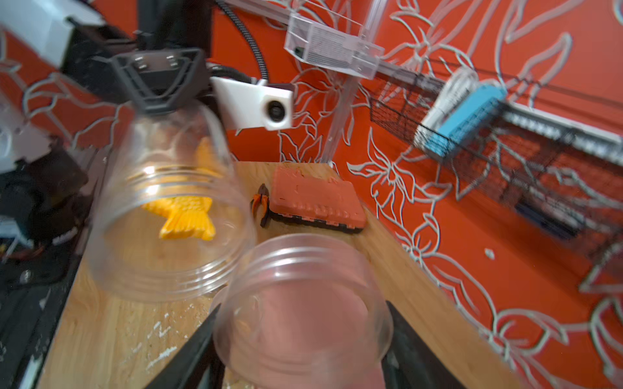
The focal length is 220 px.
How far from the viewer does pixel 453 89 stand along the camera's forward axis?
1.465 feet

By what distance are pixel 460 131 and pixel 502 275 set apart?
32.3cm

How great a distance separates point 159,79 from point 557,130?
1.862 feet

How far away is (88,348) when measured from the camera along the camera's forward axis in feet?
0.936

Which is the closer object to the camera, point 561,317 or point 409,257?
point 561,317

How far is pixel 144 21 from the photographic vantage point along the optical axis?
0.709 feet

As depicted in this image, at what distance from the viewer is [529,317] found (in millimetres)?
449

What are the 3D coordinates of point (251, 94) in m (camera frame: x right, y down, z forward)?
(-0.051, -0.085, 0.210)

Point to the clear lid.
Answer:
(303, 296)

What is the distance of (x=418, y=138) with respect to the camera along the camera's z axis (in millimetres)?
468

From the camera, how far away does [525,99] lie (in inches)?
16.85

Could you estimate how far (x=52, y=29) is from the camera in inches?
9.14

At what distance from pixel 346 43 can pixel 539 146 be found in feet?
1.645

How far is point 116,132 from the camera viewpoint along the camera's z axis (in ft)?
2.014

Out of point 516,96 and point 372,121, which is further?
point 372,121

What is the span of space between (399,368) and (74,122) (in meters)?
0.826

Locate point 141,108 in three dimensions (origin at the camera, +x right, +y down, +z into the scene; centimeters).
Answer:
(-10.1, -4.7, 13.5)

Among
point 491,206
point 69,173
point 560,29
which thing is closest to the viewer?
point 69,173
